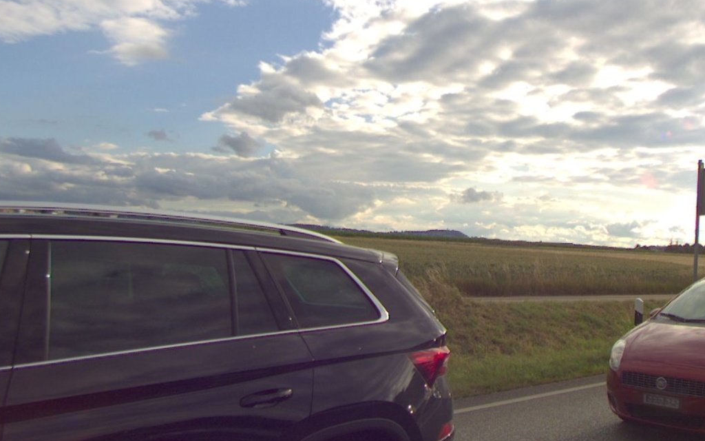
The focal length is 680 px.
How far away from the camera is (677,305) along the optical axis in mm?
6645

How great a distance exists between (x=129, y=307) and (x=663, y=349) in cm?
475

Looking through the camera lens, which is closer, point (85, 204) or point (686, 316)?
point (85, 204)

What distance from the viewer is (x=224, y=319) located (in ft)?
8.80

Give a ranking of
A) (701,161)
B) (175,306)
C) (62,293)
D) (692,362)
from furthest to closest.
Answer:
(701,161) → (692,362) → (175,306) → (62,293)

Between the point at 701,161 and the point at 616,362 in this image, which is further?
the point at 701,161

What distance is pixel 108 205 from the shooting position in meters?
2.61

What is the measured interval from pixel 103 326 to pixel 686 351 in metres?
4.74

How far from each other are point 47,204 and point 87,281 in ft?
0.94

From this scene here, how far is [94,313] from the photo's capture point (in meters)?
2.43

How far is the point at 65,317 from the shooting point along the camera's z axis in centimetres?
215

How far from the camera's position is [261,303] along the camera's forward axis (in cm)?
275

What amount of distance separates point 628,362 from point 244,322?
13.5 ft

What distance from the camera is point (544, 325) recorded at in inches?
567

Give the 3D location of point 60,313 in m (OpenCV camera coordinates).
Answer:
(-0.99, 0.31, 2.37)

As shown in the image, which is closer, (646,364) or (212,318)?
(212,318)

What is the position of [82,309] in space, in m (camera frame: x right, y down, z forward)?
(-0.97, 0.31, 2.49)

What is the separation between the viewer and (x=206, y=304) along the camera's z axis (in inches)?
108

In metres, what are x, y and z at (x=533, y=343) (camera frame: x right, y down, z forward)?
(3.65, 2.38, 13.51)

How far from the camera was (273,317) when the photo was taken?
2.76m

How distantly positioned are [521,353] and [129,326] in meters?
10.2

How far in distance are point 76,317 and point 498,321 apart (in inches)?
496

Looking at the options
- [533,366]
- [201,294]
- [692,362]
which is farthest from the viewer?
[533,366]
